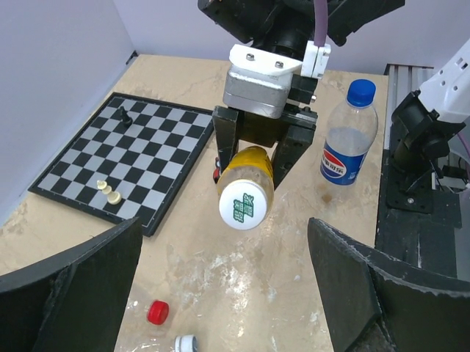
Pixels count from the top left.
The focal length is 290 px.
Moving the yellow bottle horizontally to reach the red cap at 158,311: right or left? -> left
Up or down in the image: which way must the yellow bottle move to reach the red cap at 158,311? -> down
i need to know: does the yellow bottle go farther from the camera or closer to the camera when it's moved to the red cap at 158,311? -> farther
